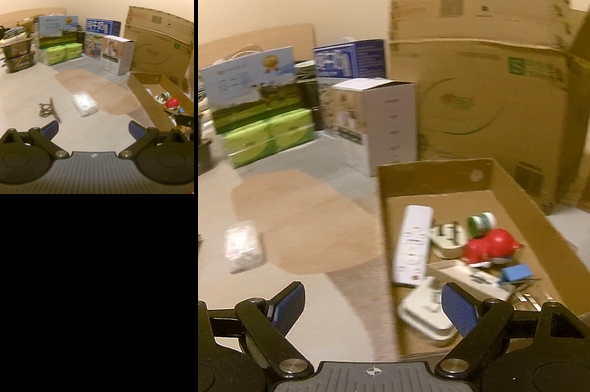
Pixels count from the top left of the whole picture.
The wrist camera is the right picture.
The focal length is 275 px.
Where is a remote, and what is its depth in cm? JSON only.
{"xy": [413, 246], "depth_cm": 35.4}
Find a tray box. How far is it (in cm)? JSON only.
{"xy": [558, 246], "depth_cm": 27.6}
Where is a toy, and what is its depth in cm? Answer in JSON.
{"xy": [492, 246], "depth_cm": 31.1}
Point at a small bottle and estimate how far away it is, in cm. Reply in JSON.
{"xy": [481, 222], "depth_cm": 36.3}
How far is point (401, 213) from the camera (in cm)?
44.3
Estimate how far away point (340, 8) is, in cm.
140.1
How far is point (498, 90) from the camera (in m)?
0.377
